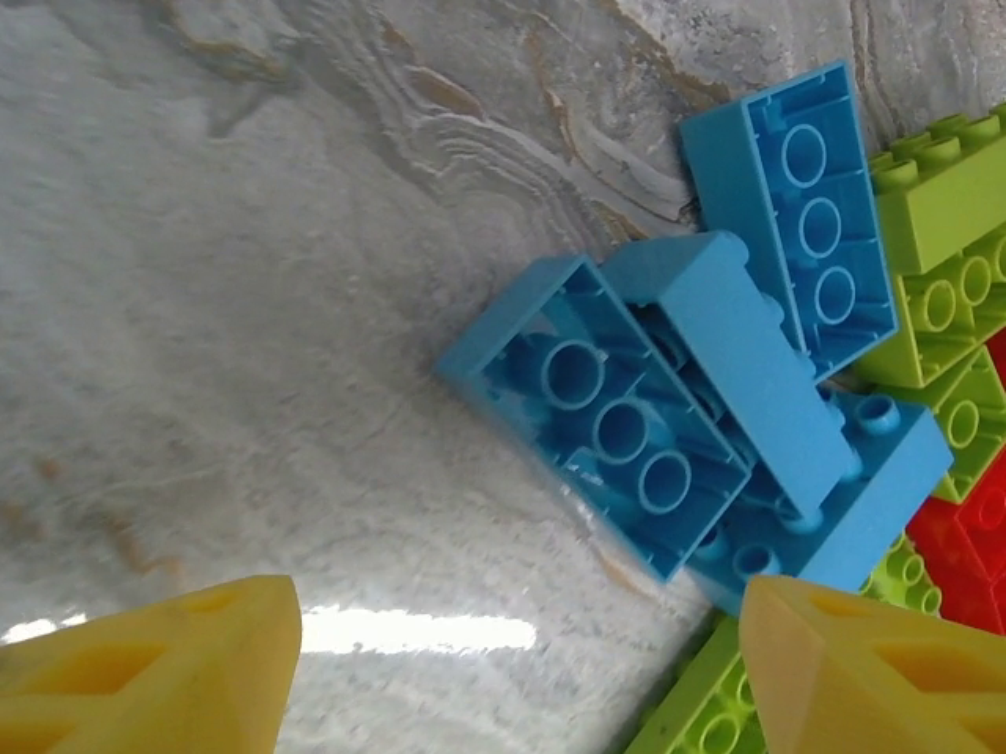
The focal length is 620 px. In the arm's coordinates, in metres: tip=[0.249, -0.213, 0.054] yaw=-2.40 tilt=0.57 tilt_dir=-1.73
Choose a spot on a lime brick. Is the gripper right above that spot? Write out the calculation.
Lime brick: at (943, 204)
Where the gripper would land: (432, 526)
Error right in the picture ≈ 0.110 m
Error up in the picture ≈ 0.068 m
Picture right, in the arm's axes = (cos(yaw), sin(yaw)) = (cos(-2.40), sin(-2.40)) = (-0.737, -0.675)
Picture up, in the arm's axes = (-sin(yaw), cos(yaw)) = (0.675, -0.737)
Move = error right × picture right + error up × picture up = 0.110 × (-0.737, -0.675) + 0.068 × (0.675, -0.737) = (-0.035, -0.124) m
Target = tip + move = (0.249, -0.213) + (-0.035, -0.124) = (0.214, -0.337) m
Distance to move = √((-0.035)² + (-0.124)²) = 0.129 m
Lined up (within 0.02 m)? 0.129 ≥ 0.02, so no
